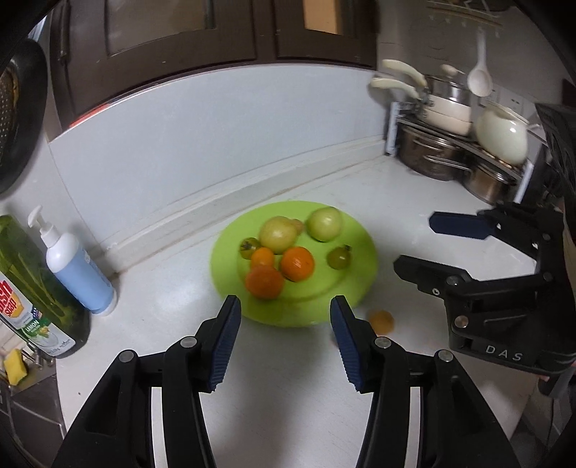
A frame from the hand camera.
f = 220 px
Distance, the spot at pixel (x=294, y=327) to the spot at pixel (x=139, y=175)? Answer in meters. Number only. 0.293
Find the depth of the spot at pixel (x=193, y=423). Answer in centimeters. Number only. 4.0
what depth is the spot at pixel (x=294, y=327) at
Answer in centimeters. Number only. 21.4
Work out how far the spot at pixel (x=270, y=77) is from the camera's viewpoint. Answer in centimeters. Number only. 28.7
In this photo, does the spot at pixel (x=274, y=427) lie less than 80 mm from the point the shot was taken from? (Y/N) N
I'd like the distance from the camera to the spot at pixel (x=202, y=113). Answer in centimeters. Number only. 26.7
